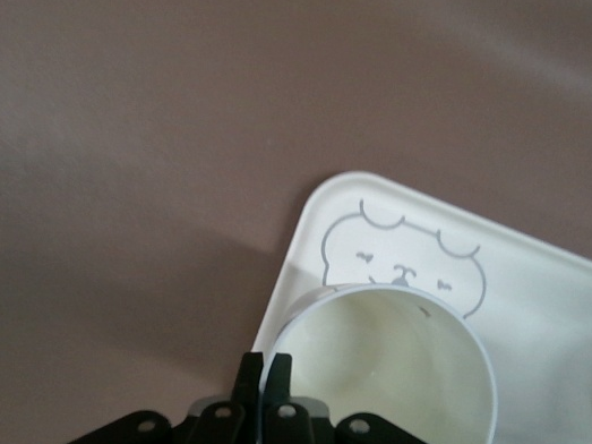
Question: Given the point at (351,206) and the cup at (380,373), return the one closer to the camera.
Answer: The cup at (380,373).

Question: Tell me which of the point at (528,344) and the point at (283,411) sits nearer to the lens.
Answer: The point at (283,411).

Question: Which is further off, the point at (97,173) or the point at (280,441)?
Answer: The point at (97,173).

